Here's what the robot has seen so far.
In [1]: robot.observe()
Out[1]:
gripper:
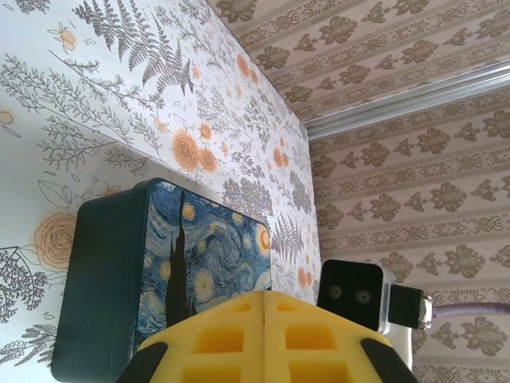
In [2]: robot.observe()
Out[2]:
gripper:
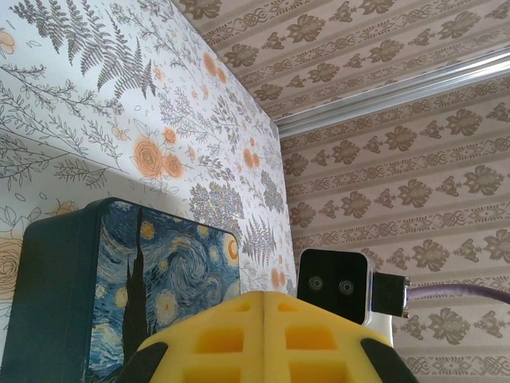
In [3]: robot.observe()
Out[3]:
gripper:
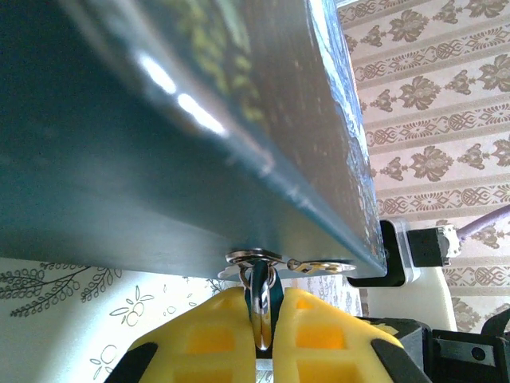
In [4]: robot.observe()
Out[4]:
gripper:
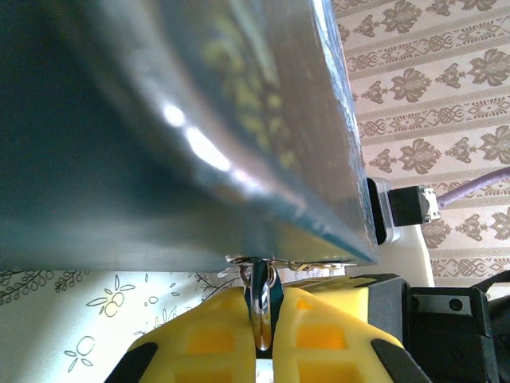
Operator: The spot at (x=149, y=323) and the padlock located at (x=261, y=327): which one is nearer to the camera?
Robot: Looking at the spot at (x=149, y=323) and the padlock located at (x=261, y=327), the camera sits closer to the padlock located at (x=261, y=327).
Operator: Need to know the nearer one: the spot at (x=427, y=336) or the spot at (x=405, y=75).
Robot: Of the spot at (x=427, y=336) and the spot at (x=405, y=75), the shallower in depth is the spot at (x=427, y=336).
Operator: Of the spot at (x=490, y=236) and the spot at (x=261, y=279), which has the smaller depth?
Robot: Looking at the spot at (x=490, y=236) and the spot at (x=261, y=279), what sits nearer the lens is the spot at (x=261, y=279).
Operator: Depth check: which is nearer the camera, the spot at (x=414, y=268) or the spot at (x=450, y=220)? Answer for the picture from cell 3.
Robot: The spot at (x=414, y=268) and the spot at (x=450, y=220) differ in depth, and the closer of them is the spot at (x=414, y=268).
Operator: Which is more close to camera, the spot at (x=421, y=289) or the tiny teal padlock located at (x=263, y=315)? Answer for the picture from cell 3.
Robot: Comparing the spot at (x=421, y=289) and the tiny teal padlock located at (x=263, y=315), the smaller distance from the camera belongs to the tiny teal padlock located at (x=263, y=315).
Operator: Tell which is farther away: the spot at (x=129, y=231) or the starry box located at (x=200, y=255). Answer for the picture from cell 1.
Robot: Ranking the spot at (x=129, y=231) and the starry box located at (x=200, y=255) by depth, the farther comes out as the starry box located at (x=200, y=255).
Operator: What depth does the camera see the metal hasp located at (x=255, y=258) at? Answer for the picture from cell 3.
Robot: The metal hasp located at (x=255, y=258) appears at a camera distance of 8.3 cm.
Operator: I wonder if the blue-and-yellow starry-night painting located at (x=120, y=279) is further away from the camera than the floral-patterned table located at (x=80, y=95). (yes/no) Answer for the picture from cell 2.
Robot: no
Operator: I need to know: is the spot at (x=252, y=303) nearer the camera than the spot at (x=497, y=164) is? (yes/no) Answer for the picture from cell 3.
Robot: yes
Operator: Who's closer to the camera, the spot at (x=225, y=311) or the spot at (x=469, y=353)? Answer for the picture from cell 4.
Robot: Depth-wise, of the spot at (x=225, y=311) and the spot at (x=469, y=353), the nearer is the spot at (x=225, y=311).
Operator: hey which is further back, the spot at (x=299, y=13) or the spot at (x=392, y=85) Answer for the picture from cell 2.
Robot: Of the spot at (x=299, y=13) and the spot at (x=392, y=85), the one sitting further away is the spot at (x=392, y=85).
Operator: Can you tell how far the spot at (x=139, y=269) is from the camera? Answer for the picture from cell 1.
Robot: The scene depth at the spot at (x=139, y=269) is 18.0 cm.
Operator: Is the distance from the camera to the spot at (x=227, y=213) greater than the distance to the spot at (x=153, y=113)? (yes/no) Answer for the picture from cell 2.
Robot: yes
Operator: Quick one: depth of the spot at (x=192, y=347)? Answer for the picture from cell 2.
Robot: The spot at (x=192, y=347) lies at roughly 6.5 cm from the camera.
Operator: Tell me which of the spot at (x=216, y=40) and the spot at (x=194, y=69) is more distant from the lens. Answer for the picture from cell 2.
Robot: Of the spot at (x=216, y=40) and the spot at (x=194, y=69), the more remote from the camera is the spot at (x=216, y=40).
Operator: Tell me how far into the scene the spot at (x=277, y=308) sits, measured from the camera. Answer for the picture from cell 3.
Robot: In camera coordinates, the spot at (x=277, y=308) has a depth of 7.9 cm.
